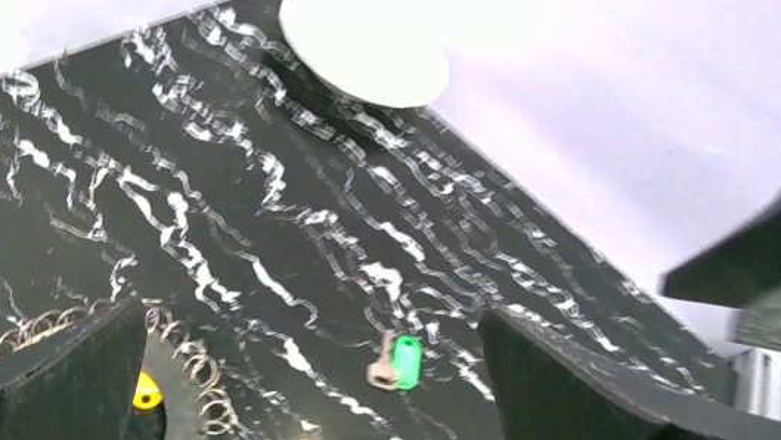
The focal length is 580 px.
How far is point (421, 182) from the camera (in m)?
0.622
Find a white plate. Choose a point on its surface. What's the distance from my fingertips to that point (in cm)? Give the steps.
Where the fingertips would meet: at (316, 317), depth ≈ 14.9 cm
White plate: at (359, 39), depth ≈ 70.0 cm
Forward = object depth - fingertip depth = 70.0 - 14.9 = 55.1 cm
Right of the fingertips ≈ 4.5 cm
Down from the fingertips ≈ -26.8 cm
Total distance = √(forward² + right² + down²) = √(55.1² + 4.5² + (-26.8)²) = 61.4 cm
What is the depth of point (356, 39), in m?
0.700
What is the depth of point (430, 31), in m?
0.722
